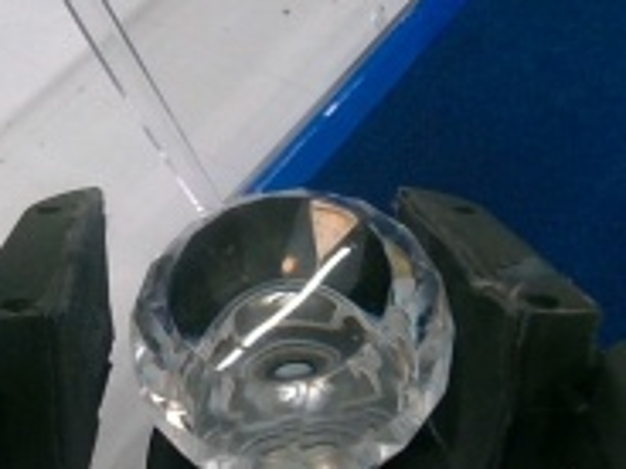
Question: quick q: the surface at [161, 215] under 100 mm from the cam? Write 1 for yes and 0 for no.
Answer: 0

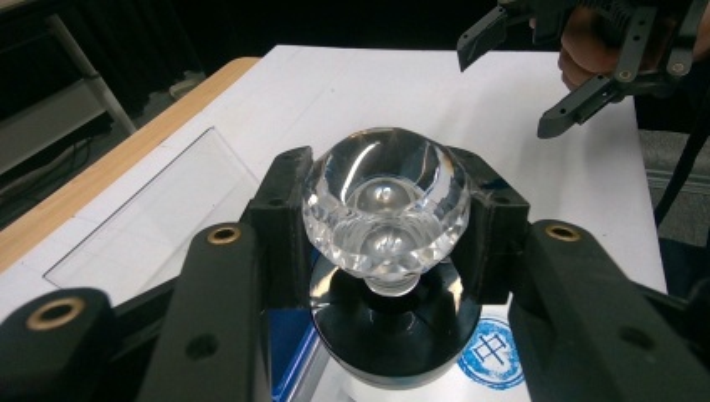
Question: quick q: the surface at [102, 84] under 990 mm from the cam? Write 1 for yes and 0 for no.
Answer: 0

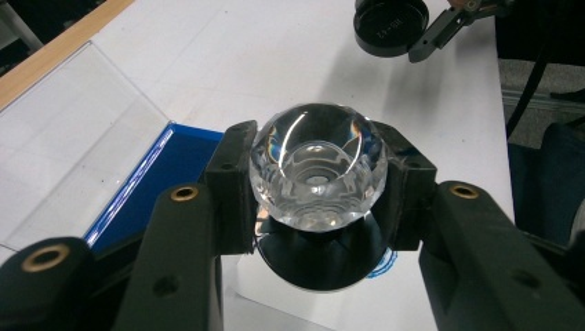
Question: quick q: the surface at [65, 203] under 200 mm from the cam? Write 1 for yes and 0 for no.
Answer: 0

